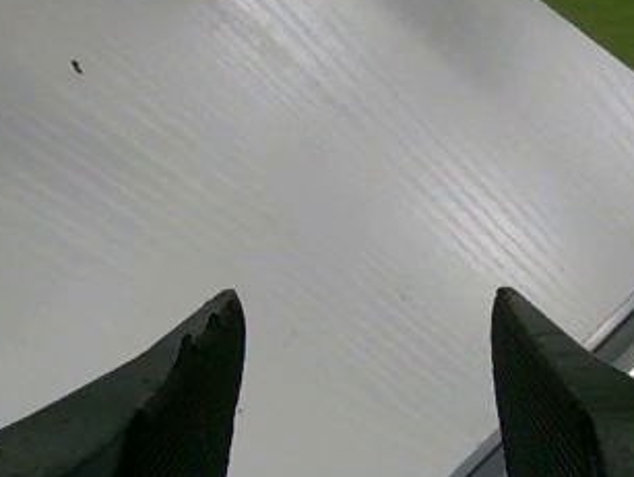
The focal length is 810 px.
Is the point at 354,234 nearer the camera than the point at 416,393, or is it the reverse?
A) the point at 416,393
B) the point at 354,234
B
Estimate depth: the point at 597,116.
A) 0.290 m
B) 0.145 m
C) 0.582 m
D) 0.072 m
A
Guess how far the point at 246,248 is from the lens.
A) 0.145 m
B) 0.263 m
B
What is the distance between the camera and the point at 178,199?
A) 0.085 m
B) 0.144 m
C) 0.414 m
D) 0.244 m
D
